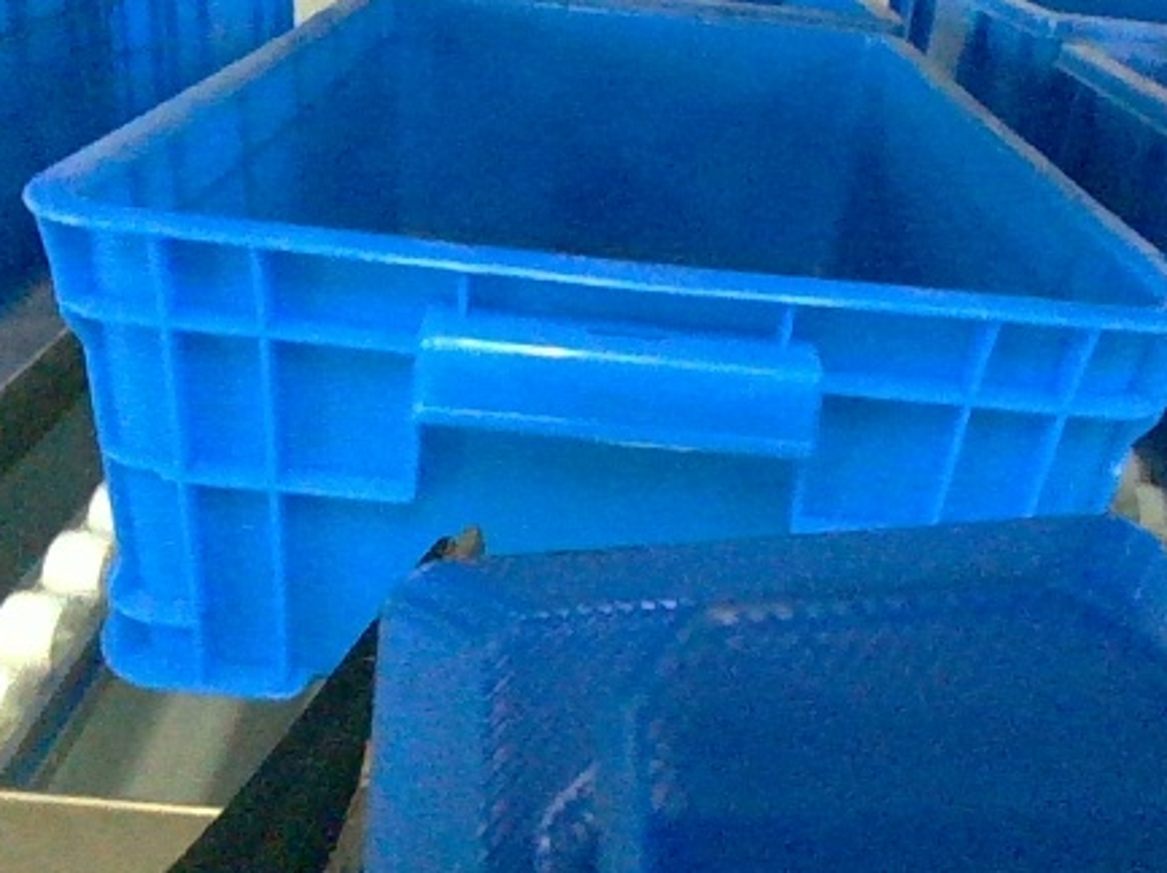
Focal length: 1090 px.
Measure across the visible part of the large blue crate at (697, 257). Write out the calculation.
Real span ≈ 32.3 cm
Edge pixels: (95, 394), (1054, 177)
Span in the image = √((1054 − 95)² + (394 − 177)²) = 983 px
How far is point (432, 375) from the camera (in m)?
0.265
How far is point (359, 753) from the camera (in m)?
0.072
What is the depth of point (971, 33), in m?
0.837
